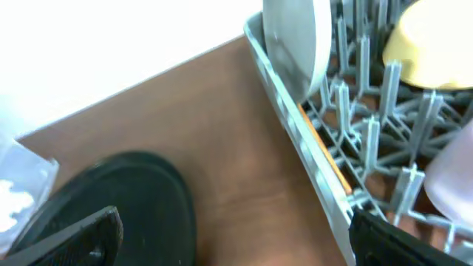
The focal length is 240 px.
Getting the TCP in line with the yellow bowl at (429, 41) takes 18.8 centimeters to the right and 5.5 centimeters up.
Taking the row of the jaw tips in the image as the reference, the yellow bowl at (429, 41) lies above it.
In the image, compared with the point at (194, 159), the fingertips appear lower.
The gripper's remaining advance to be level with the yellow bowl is 17.5 centimeters.
